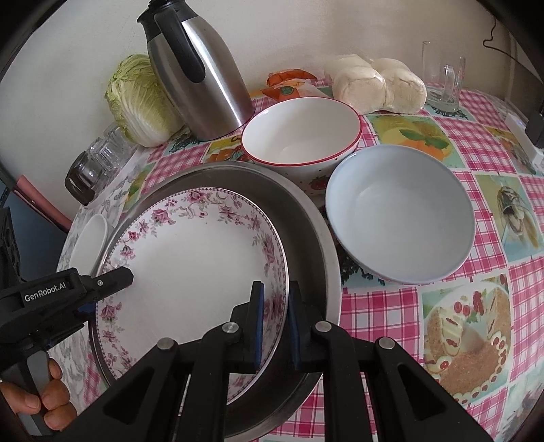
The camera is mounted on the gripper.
How much extra distance from the camera does the point at (396, 136) have compared with the point at (448, 210)?
[a] 20.0 centimeters
[b] 9.4 centimeters
[c] 42.4 centimeters
[b]
How far is the point at (189, 293) from me, looking through this camera?
[a] 7.7 centimeters
[b] 1.8 centimeters
[c] 15.6 centimeters
[d] 3.8 centimeters
[c]
Work out how far the point at (254, 405) is from the camera's viewpoint.
[a] 8.4 centimeters
[b] 4.4 centimeters
[a]
